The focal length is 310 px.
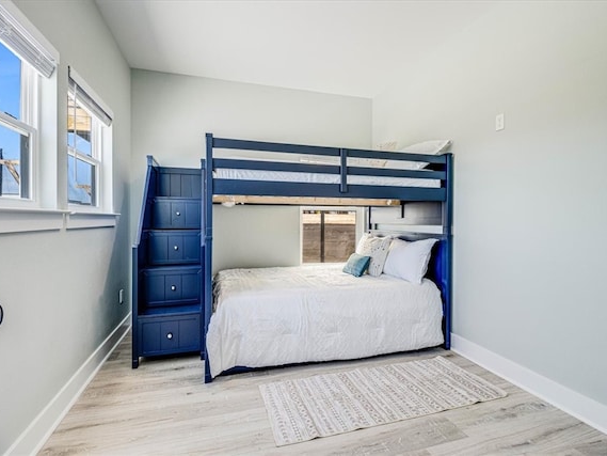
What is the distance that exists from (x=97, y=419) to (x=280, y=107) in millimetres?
3329

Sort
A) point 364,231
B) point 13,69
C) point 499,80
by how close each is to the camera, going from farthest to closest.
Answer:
point 364,231 > point 499,80 > point 13,69

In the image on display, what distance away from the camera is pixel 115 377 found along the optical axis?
2218 millimetres

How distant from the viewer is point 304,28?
8.33ft

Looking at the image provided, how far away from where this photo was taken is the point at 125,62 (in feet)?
10.3

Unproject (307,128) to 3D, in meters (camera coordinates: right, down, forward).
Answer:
(0.06, -1.24, 3.88)

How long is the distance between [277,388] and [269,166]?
4.98 ft

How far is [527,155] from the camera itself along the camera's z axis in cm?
207

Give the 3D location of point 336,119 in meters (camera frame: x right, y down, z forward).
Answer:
(0.43, -1.40, 3.99)

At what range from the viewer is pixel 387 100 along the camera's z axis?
377 cm

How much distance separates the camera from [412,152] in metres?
2.95

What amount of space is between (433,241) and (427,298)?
50 cm

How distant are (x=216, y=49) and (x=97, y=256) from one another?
81.7 inches

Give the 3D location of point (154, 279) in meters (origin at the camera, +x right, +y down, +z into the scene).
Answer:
(-1.22, 0.42, 2.58)

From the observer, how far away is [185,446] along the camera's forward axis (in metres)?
1.54

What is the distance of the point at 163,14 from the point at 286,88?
1.62 m

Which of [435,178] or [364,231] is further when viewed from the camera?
[364,231]

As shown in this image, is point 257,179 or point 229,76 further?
point 229,76

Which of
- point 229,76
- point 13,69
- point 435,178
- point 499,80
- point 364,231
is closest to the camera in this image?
point 13,69

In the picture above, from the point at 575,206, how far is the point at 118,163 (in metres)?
3.52

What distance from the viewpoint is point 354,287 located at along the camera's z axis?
8.27ft

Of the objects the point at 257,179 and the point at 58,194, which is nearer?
the point at 58,194

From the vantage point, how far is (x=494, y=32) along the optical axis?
2298mm
